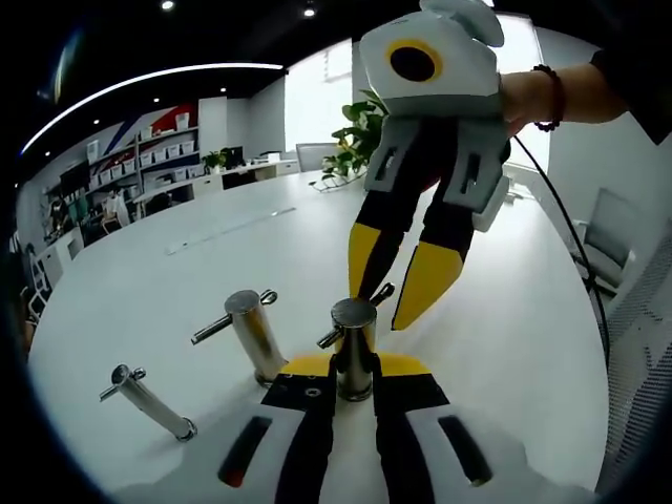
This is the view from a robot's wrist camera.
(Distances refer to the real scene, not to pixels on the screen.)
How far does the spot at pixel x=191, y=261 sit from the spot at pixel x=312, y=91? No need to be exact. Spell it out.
three thousand nine hundred forty-two millimetres
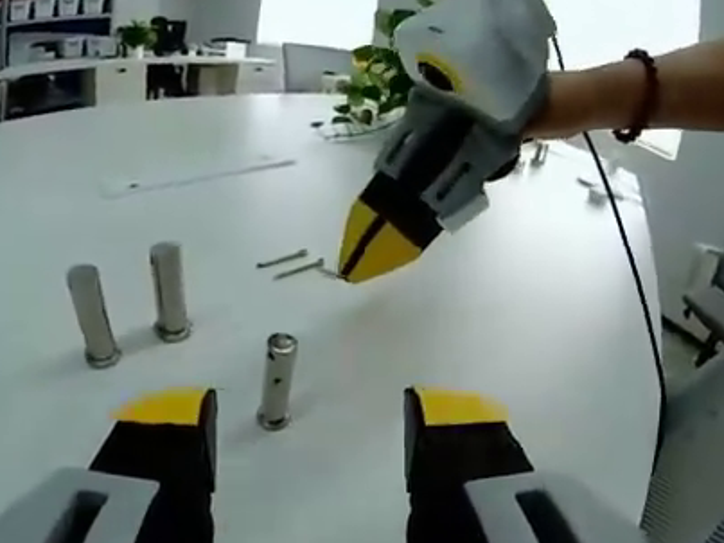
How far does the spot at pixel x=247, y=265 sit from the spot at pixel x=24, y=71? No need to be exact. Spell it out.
three thousand two hundred forty-four millimetres
